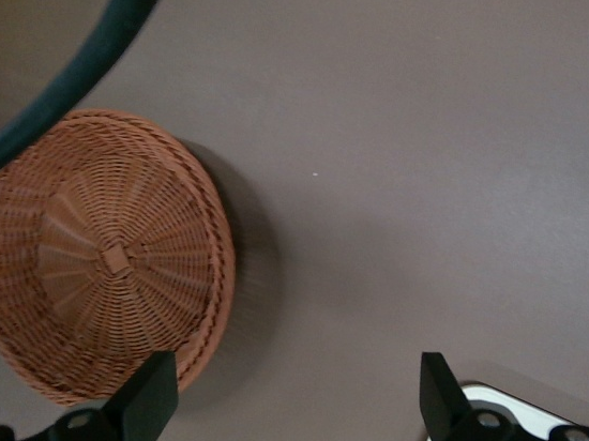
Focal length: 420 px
Prompt: Say how far the tool tip is from the tray at <533, 420>. Tell me briefly.
Response: Close to 0.299 m.

Prompt: How far in front of the tool tip does the basket at <101, 255> sit along the gripper's pointing direction, ignoring sideways offset? Tell me briefly.
Response: 0.272 m in the pointing direction.

Prompt: Does the basket at <101, 255> appear on the right-hand side relative to the gripper?
Response: Nope

